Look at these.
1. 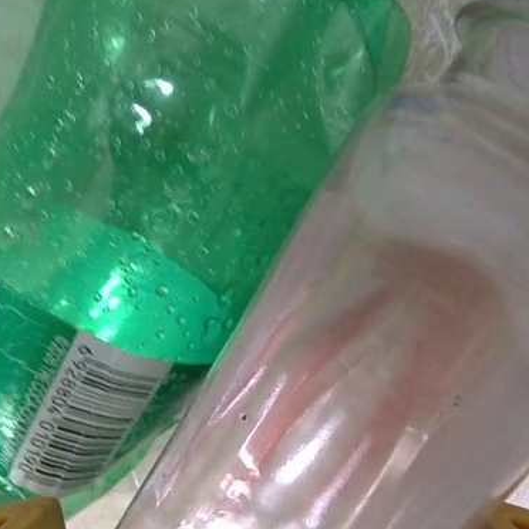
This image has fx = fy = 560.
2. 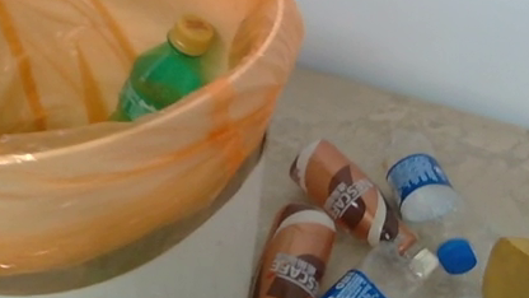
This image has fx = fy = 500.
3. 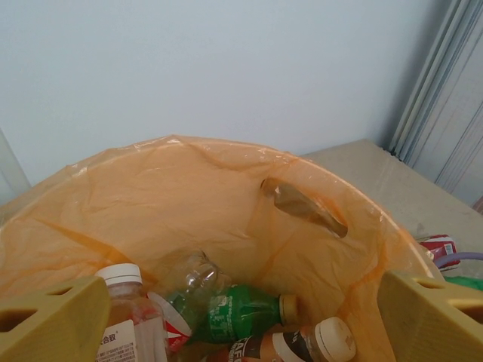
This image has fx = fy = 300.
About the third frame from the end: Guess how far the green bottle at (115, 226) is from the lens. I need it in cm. 8.5 centimetres
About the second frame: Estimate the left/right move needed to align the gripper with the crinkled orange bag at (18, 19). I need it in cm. 17.7 centimetres to the left
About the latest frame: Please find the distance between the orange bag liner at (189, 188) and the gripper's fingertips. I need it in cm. 20.2 centimetres
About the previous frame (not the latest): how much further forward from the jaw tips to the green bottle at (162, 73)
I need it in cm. 28.2 centimetres
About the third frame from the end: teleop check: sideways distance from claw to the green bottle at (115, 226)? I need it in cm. 2.2 centimetres to the left
